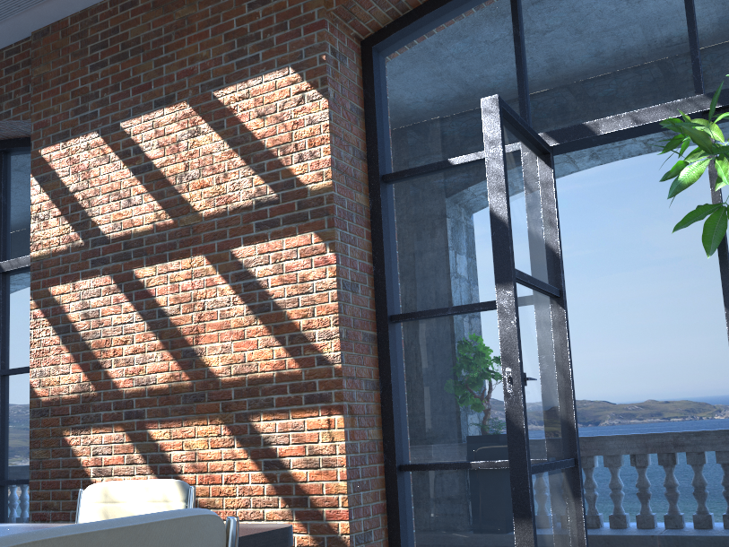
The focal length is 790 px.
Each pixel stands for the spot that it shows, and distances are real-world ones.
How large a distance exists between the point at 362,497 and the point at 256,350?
0.99 metres

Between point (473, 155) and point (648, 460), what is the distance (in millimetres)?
3899

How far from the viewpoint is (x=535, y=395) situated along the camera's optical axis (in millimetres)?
3468

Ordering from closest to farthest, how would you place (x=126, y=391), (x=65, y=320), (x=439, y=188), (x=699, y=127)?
(x=699, y=127) < (x=439, y=188) < (x=126, y=391) < (x=65, y=320)

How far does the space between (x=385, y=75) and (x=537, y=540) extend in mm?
2823

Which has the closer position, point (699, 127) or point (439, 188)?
point (699, 127)

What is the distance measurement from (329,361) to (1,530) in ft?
6.55

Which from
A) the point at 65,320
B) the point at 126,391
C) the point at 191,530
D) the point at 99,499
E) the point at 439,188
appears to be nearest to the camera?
the point at 191,530

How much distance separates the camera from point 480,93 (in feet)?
14.6

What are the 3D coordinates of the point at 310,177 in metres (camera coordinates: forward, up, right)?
(4.35, 0.52, -0.29)

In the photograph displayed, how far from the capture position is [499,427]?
4.09m

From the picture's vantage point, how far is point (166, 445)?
15.1ft

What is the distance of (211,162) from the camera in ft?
15.5

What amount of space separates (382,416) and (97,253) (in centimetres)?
216

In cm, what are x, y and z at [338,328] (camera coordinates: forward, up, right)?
(412, -29, -14)

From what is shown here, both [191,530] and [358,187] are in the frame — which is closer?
[191,530]

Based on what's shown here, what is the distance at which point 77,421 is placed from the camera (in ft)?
16.4

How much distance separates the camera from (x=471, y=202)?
14.4 ft

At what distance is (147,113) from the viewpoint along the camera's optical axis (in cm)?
507

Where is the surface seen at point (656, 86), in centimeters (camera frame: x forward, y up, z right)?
(397, 92, 144)

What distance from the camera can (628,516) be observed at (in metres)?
6.93

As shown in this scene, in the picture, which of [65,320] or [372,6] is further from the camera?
[65,320]

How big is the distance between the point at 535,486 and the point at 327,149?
2.09 m
